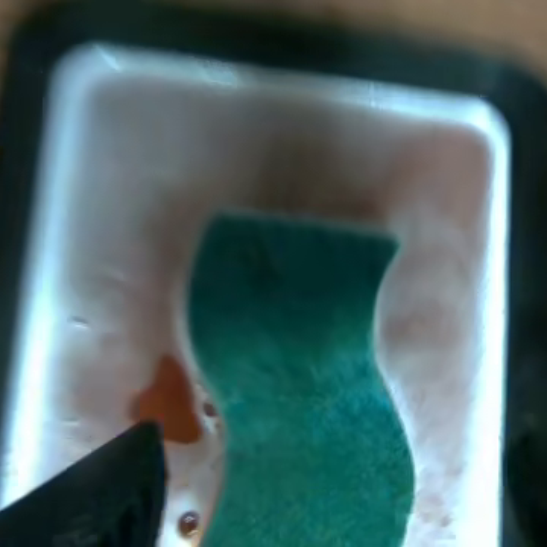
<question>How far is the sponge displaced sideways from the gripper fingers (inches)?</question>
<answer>left by 0.7 inches</answer>
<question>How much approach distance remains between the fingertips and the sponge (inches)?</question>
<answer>about 3.9 inches</answer>
